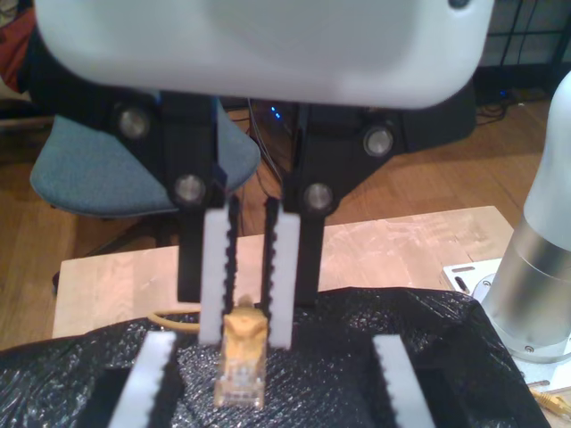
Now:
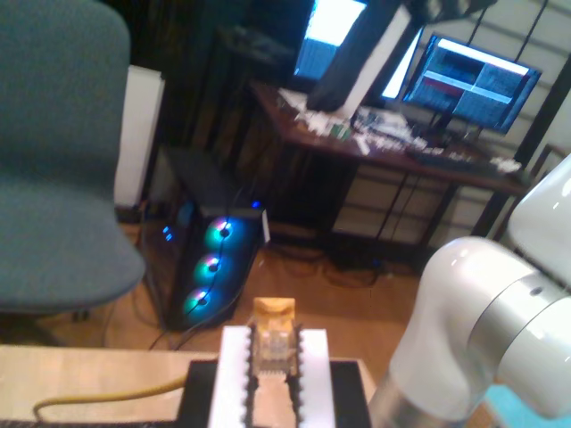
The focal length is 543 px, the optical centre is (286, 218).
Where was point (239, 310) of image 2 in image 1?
hidden
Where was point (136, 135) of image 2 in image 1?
hidden
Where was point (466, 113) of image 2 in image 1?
out of view
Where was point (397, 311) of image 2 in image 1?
[533, 141]
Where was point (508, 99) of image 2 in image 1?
out of view
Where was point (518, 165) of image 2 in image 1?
out of view
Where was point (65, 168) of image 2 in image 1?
hidden
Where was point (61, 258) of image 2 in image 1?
hidden
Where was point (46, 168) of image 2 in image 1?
hidden
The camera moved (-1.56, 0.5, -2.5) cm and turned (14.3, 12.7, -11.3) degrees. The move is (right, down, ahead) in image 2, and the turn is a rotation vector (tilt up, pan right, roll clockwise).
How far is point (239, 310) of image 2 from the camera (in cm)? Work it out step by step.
Match in image 1: hidden, so can't triangulate
Estimated depth ≈ 215.5 cm
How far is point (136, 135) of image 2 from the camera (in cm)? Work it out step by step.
Match in image 1: hidden, so can't triangulate
Estimated depth ≈ 218.3 cm
